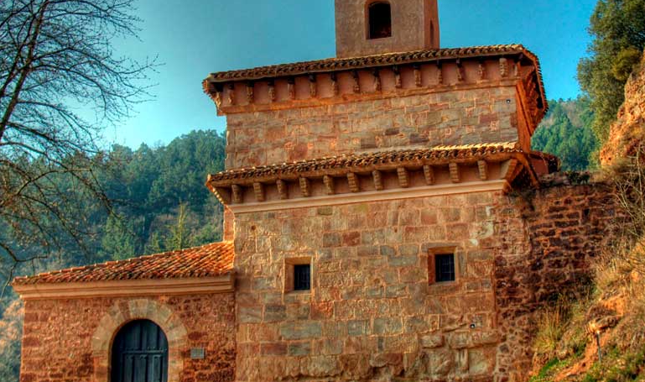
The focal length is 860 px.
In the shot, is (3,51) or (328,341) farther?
(328,341)

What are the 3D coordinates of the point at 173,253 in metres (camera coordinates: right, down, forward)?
(-3.19, 1.34, 18.46)

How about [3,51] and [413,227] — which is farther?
[413,227]

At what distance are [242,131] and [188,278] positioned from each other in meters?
3.28

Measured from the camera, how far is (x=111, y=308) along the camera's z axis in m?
17.1

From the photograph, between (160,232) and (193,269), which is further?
(160,232)

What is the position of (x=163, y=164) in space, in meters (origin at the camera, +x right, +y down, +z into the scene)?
(-12.76, -2.15, 69.27)

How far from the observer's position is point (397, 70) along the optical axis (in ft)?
55.4

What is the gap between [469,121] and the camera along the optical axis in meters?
16.5

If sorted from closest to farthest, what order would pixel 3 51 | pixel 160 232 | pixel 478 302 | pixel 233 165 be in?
pixel 3 51, pixel 478 302, pixel 233 165, pixel 160 232

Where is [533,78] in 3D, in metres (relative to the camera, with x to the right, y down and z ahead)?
(4.32, -2.30, 17.53)

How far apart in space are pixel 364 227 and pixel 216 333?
3466 millimetres

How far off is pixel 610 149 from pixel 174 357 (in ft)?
38.7

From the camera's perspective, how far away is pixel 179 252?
18554 millimetres

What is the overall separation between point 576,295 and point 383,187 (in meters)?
3.92

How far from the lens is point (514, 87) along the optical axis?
54.4 feet

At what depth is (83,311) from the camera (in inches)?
679

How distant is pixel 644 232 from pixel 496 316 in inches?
113

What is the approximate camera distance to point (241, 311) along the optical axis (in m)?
16.3

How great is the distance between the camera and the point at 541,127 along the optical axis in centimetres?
6019

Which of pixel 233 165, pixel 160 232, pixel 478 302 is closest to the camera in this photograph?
pixel 478 302

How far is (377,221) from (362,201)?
0.48m

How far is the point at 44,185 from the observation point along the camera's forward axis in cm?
1415
